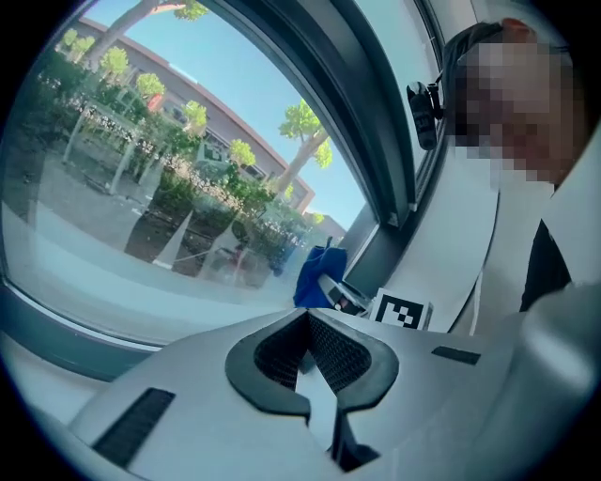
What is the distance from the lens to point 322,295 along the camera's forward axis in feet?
0.842

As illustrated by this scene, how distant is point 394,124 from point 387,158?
0.070 m

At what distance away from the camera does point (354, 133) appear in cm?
20.9

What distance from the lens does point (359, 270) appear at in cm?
46.9

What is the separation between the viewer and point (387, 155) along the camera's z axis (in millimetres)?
223

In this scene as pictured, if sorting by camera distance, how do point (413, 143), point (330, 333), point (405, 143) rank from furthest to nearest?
point (413, 143) > point (405, 143) > point (330, 333)

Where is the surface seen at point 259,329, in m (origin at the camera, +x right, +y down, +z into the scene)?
(-0.025, 0.052, 0.073)

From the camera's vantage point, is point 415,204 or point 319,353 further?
point 415,204

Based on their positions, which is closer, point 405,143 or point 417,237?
point 405,143

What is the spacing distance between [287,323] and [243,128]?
23.9cm

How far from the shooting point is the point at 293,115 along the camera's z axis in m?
0.183

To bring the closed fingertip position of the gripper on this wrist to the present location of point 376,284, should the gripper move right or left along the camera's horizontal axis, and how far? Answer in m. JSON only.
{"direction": "right", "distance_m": 0.233}

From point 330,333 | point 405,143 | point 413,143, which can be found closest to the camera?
point 330,333

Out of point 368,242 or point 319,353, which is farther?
point 368,242

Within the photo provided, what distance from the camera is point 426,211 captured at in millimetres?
409

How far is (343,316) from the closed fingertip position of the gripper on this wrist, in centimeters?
2.7

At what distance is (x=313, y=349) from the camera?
3.68 inches

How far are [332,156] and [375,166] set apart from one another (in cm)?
9.4

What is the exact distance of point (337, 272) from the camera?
0.852 feet

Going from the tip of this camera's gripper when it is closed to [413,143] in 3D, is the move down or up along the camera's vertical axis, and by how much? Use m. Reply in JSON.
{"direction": "up", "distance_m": 0.375}

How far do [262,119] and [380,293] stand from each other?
11.45 inches

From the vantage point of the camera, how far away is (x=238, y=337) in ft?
0.205

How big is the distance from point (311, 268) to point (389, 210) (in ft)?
1.060

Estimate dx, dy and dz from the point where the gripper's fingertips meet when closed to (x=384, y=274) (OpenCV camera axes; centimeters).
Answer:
(25.9, 6.3, 31.2)

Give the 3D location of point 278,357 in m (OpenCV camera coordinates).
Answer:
(-0.015, 0.071, 0.070)

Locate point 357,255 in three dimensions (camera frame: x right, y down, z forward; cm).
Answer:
(19.2, 5.6, 48.4)

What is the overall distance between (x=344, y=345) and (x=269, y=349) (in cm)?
4.1
